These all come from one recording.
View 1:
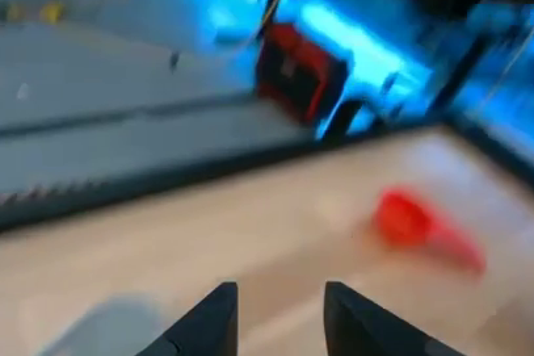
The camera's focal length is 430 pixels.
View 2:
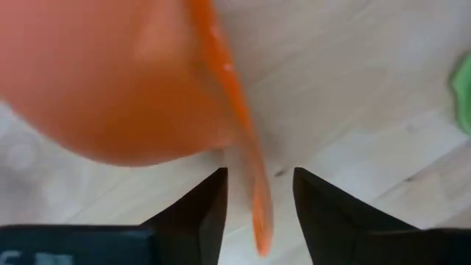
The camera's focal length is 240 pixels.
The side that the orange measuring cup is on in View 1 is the right.
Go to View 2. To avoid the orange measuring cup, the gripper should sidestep right.
